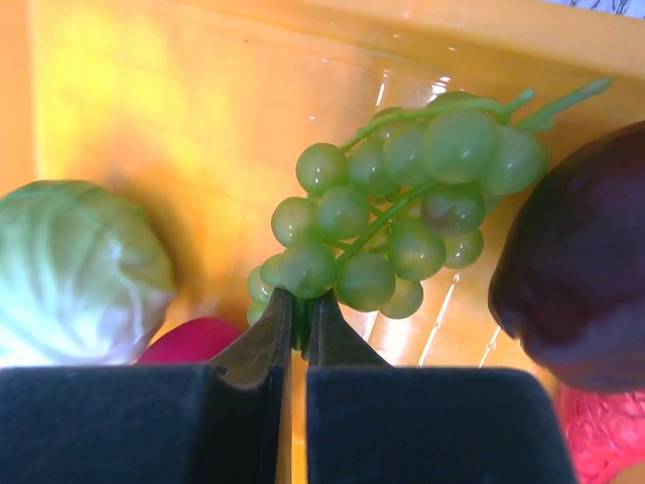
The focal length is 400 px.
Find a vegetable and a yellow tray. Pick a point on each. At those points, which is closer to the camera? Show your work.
Vegetable: at (567, 287), depth ≈ 10.7 cm
Yellow tray: at (186, 105), depth ≈ 19.9 cm
Depths: 10.7 < 19.9
Closer: vegetable
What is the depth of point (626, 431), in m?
0.137
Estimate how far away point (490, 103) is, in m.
0.117
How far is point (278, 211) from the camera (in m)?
0.141
